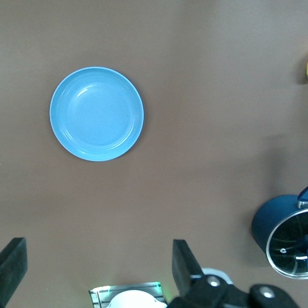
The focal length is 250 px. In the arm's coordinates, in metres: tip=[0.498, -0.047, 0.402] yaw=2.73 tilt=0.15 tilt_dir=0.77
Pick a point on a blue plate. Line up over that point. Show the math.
Blue plate: at (97, 113)
Spot straight below the gripper: (121, 136)
Offset right in the picture ≈ -0.052 m
Offset up in the picture ≈ 0.051 m
Picture right, in the arm's axes = (cos(yaw), sin(yaw)) = (cos(2.73), sin(2.73)) = (-0.916, 0.400)
Picture up, in the arm's axes = (-sin(yaw), cos(yaw)) = (-0.400, -0.916)
Move = offset right × picture right + offset up × picture up = -0.052 × (-0.916, 0.400) + 0.051 × (-0.400, -0.916) = (0.027, -0.068) m
Goal = tip + move = (0.498, -0.047) + (0.027, -0.068) = (0.525, -0.115) m
Distance to move = √(0.027² + (-0.068)²) = 0.073 m
Lined up already (within 0.02 m)? 0.073 ≥ 0.02, so no
